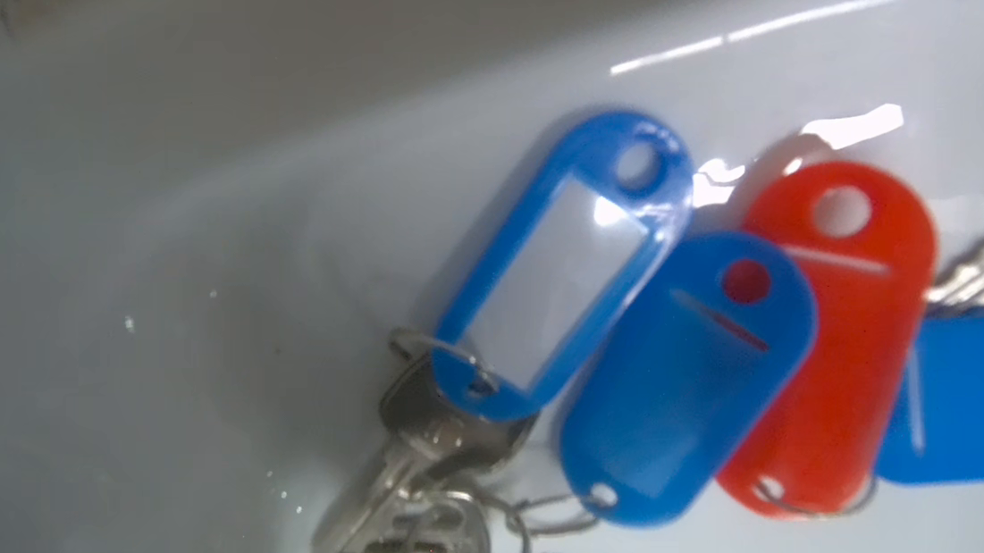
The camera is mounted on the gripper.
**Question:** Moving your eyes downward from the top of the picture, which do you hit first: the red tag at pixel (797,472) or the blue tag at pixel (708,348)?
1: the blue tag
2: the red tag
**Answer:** 1: the blue tag

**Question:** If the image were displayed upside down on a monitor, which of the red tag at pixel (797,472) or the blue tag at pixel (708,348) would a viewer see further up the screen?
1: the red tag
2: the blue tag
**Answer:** 1: the red tag

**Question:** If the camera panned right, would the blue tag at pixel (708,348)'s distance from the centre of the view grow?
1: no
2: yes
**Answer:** 1: no

